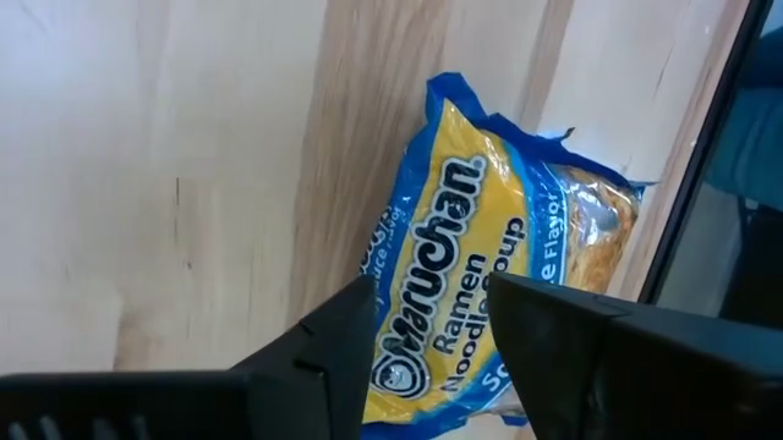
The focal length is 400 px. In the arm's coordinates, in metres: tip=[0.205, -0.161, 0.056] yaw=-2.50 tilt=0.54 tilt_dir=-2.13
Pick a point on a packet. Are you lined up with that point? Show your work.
Packet: at (458, 259)
Where the gripper would land: (375, 263)
Error right in the image ≈ 0.024 m
Error up in the image ≈ 0.002 m
Image right, in the arm's axes = (cos(yaw), sin(yaw)) = (cos(-2.50), sin(-2.50)) = (-0.801, -0.598)
Image up, in the arm's axes = (-sin(yaw), cos(yaw)) = (0.598, -0.801)
Move = error right * image right + error up * image up = 0.024 * (-0.801, -0.598) + 0.002 * (0.598, -0.801) = (-0.018, -0.016) m
Goal = tip + move = (0.205, -0.161) + (-0.018, -0.016) = (0.187, -0.177) m
Length of the move = sqrt((-0.018)^2 + (-0.016)^2) = 0.024 m
Lined up (within 0.02 m)? 0.024 >= 0.02, so no
